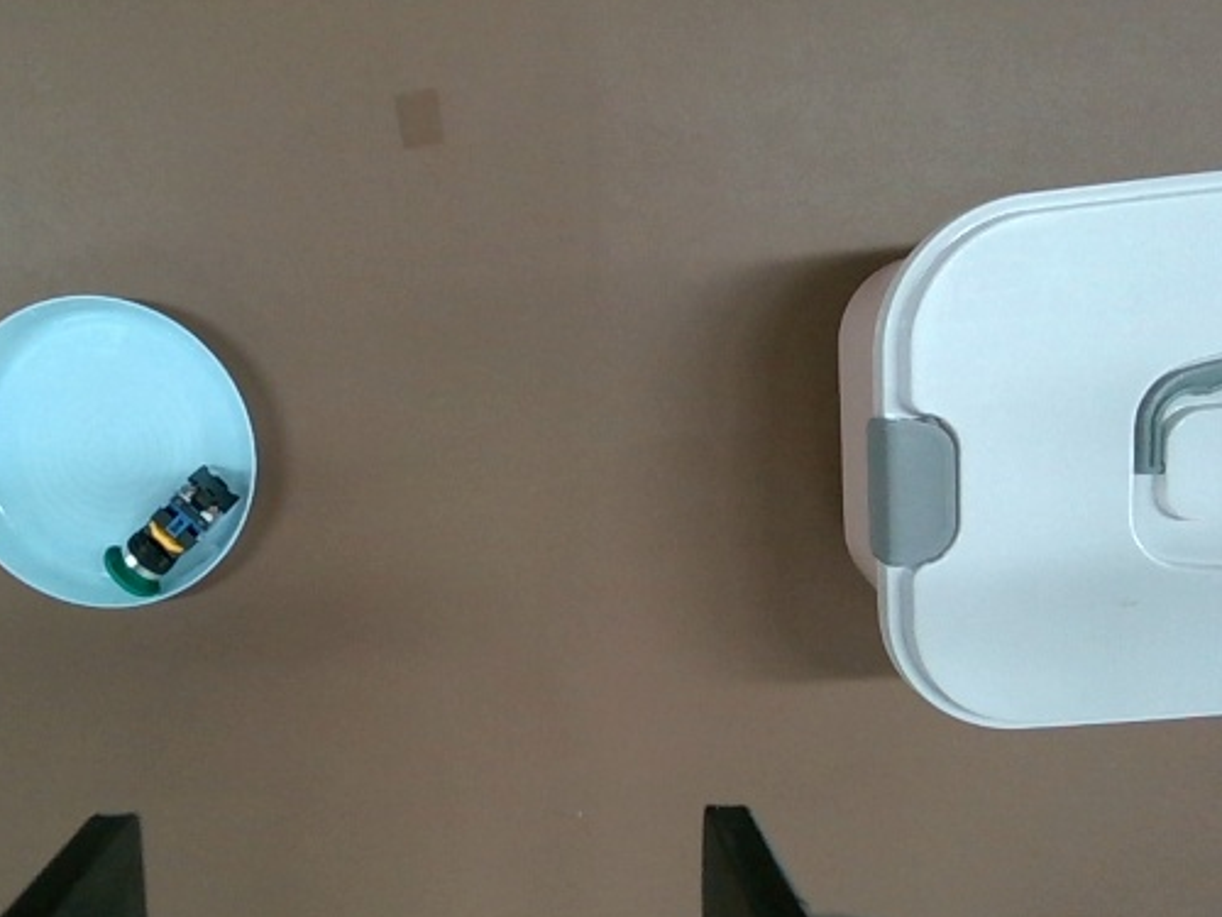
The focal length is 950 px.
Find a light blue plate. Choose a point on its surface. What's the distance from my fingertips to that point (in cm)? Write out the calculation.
Where the fingertips would meet: at (430, 826), depth ≈ 16.4 cm
Light blue plate: at (86, 407), depth ≈ 55.6 cm
Forward = object depth - fingertip depth = 55.6 - 16.4 = 39.2 cm
Right of the fingertips ≈ -22.7 cm
Down from the fingertips ≈ -9.8 cm
Total distance = sqrt(forward^2 + right^2 + down^2) = sqrt(39.2^2 + (-22.7)^2 + (-9.8)^2) = 46.3 cm
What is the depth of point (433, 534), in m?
0.572
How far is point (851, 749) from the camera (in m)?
0.592
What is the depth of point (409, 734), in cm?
59.7
